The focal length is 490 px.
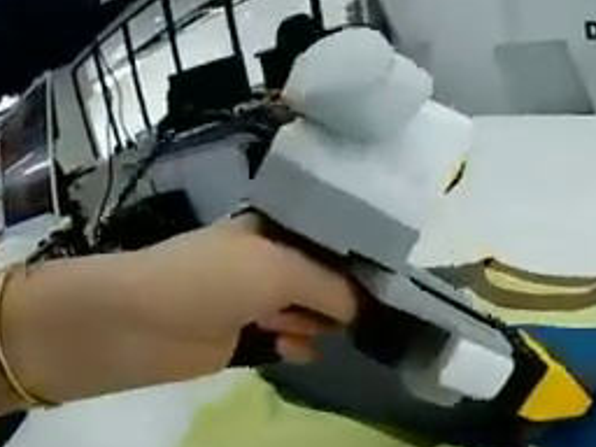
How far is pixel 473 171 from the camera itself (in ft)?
2.304

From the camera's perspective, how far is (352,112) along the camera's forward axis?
15.6cm

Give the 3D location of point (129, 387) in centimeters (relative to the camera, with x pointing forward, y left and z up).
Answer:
(17.8, 6.9, -5.7)

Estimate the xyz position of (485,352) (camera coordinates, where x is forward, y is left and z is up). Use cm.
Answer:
(16.1, -6.6, -4.6)

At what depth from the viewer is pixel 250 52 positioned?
170.33 inches

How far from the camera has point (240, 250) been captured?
169mm

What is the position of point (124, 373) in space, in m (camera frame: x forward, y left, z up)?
(0.172, 0.068, -0.049)

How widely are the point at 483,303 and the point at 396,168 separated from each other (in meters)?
0.234

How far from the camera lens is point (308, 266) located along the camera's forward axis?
0.562ft

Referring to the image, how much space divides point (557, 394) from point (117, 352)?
18.1 cm

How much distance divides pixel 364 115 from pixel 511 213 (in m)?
0.425

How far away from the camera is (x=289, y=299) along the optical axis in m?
0.172

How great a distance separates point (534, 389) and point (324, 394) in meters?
0.167

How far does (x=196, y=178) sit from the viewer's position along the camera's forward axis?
254.3 centimetres

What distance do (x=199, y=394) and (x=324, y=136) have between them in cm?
29.1

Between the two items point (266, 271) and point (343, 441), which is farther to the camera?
point (343, 441)

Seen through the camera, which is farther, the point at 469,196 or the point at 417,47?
the point at 417,47

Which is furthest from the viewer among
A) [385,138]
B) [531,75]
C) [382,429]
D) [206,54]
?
[206,54]

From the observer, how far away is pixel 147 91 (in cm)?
552.5

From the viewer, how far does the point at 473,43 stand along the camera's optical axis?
7.705ft

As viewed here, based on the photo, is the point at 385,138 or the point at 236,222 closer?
the point at 385,138

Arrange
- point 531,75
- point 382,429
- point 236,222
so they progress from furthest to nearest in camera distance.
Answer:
1. point 531,75
2. point 382,429
3. point 236,222

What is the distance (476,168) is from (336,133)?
61.0cm
